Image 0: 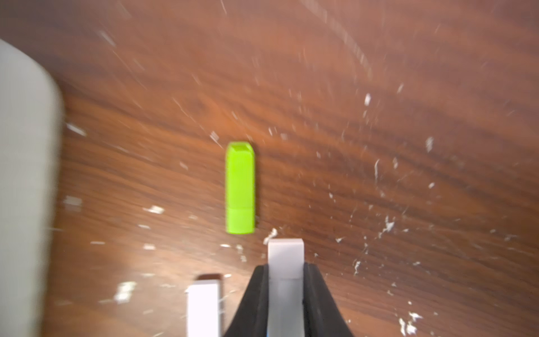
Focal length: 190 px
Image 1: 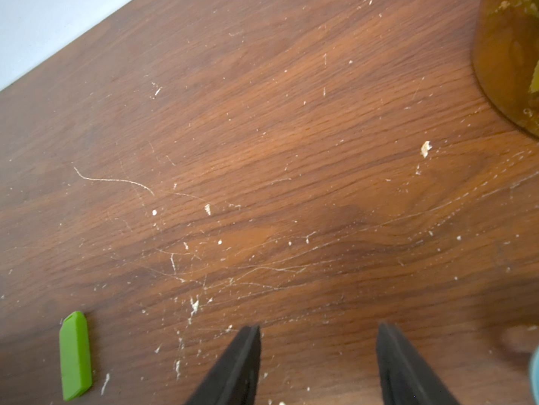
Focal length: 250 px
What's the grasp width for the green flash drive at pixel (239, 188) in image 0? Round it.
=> 2 centimeters
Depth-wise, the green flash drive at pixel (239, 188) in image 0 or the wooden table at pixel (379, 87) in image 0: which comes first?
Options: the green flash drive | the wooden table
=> the green flash drive
